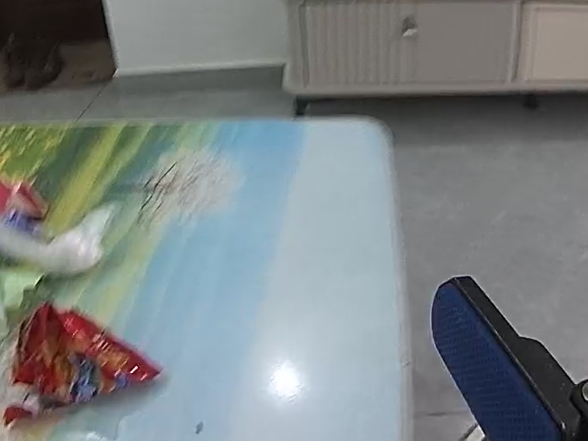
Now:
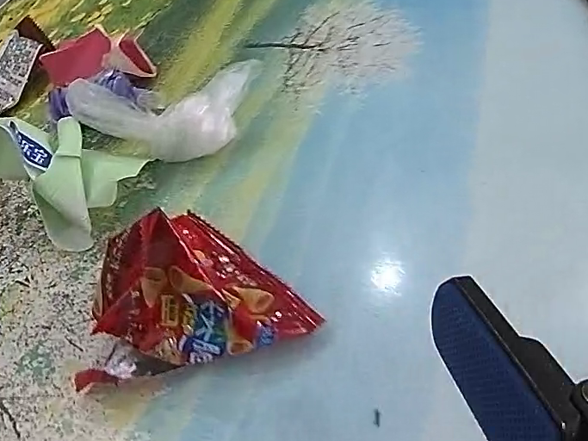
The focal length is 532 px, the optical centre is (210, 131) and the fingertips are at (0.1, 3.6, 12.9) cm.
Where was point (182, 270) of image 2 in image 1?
[67, 342]
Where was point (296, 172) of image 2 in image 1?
[145, 282]
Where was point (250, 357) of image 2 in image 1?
[116, 394]
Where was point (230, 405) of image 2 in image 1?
[105, 426]
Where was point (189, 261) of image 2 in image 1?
[72, 337]
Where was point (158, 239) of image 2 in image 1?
[51, 320]
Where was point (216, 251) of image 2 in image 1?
[91, 331]
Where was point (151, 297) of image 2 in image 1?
[49, 359]
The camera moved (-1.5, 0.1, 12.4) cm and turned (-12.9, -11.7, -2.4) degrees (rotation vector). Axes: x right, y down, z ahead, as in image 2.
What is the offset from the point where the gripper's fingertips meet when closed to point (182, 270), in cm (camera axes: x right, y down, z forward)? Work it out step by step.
In image 1: (67, 342)
Lens distortion: too large to triangulate
Estimated depth ≈ 18.2 cm
Right of the camera ≈ -1.0 cm
Down from the camera ≈ 4.9 cm
Offset = (right, down, depth) − fingertips = (-1.0, 4.9, 18.2) − (0.1, 3.6, 12.9) = (-1.1, 1.3, 5.3) cm
Between the fingers? no
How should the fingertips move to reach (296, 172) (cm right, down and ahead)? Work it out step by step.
In image 1: (145, 282)
Lens distortion: too large to triangulate
Estimated depth ≈ 26.9 cm
Right of the camera = (x − centre x) × depth / focal length = (296 − 210) × 26.9 / 532 = 4.3 cm
Down from the camera = (y − centre y) × depth / focal length = (172 − 131) × 26.9 / 532 = 2.1 cm
Offset = (right, down, depth) − fingertips = (4.3, 2.1, 26.9) − (0.1, 3.6, 12.9) = (4.2, -1.5, 14.0) cm
Between the fingers? no
